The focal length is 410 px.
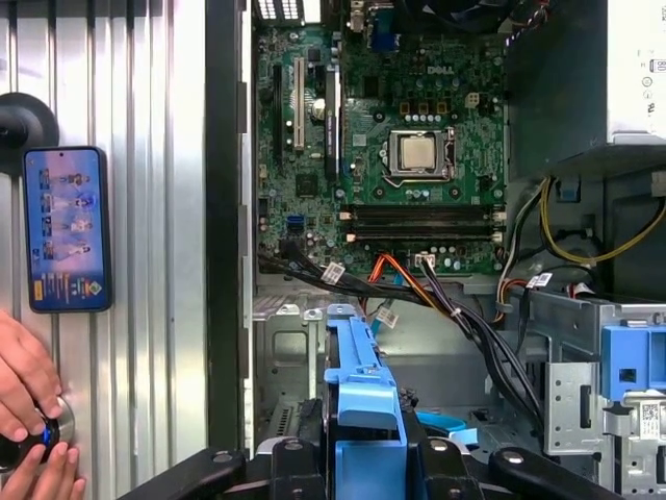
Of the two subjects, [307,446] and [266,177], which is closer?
[307,446]

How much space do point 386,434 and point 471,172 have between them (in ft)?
1.11

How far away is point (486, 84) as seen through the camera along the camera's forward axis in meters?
0.41

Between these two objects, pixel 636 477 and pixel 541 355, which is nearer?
pixel 636 477

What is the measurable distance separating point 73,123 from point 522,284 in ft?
1.56

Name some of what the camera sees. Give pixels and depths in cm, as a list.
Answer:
- phone [68, 229]: 40.9 cm

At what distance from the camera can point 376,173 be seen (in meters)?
0.41

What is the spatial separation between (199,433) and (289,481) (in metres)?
0.39

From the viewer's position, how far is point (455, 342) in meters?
0.43

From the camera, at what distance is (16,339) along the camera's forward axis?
39.9 cm

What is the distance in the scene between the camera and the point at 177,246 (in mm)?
424

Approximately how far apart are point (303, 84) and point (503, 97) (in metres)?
0.20

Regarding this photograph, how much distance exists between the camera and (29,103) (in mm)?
416

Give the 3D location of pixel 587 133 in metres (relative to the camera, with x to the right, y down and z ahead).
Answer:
(0.180, -0.085, 0.288)

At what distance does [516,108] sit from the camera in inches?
15.77

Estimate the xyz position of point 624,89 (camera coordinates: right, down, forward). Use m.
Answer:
(0.191, -0.108, 0.266)

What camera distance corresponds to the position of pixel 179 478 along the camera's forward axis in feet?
0.31

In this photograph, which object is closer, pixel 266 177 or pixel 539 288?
pixel 539 288
